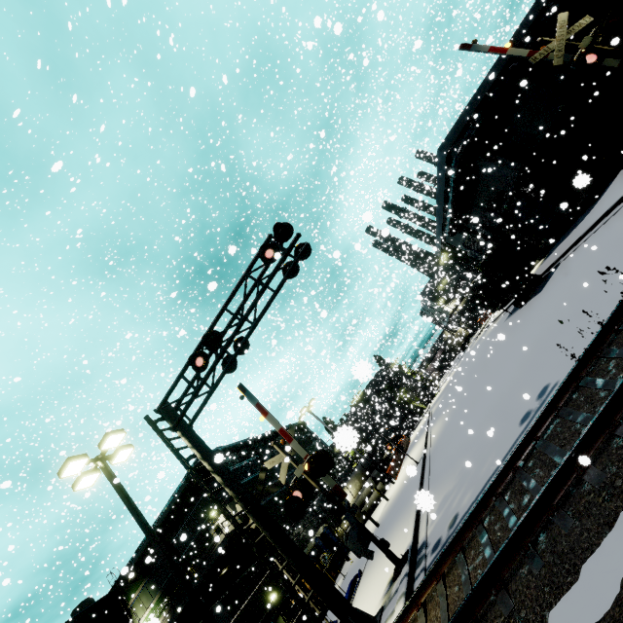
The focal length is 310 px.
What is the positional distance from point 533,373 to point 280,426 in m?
8.47

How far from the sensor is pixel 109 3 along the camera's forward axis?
15.5 ft

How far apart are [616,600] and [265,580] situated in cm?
2556

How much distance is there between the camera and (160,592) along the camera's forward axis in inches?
1099

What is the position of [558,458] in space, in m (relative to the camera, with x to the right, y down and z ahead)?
(4.05, 2.42, 5.11)

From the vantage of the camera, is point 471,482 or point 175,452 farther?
point 175,452

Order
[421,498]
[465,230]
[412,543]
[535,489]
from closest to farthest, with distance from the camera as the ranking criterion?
[421,498], [535,489], [412,543], [465,230]

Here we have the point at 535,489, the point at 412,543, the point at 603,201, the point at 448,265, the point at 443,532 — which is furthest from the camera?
the point at 448,265

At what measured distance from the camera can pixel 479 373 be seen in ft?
74.3

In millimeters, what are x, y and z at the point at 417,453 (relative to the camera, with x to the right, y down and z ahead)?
(8413, 11282, 24812)

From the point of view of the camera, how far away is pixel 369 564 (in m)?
13.8

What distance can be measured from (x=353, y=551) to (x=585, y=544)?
727 cm

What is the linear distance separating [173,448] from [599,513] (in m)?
10.4

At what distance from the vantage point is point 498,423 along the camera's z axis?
9.99 meters

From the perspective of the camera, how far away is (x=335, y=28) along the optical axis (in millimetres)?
5363

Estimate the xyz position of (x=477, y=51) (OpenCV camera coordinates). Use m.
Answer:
(5.89, -9.23, 11.05)

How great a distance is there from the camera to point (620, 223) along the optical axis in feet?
38.5

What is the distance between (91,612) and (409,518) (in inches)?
1339

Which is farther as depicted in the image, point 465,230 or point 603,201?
point 465,230

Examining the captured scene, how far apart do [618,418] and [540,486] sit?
177cm

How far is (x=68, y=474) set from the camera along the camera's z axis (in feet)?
34.3

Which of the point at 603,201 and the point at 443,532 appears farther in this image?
the point at 603,201

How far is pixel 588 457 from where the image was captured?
4.24 meters
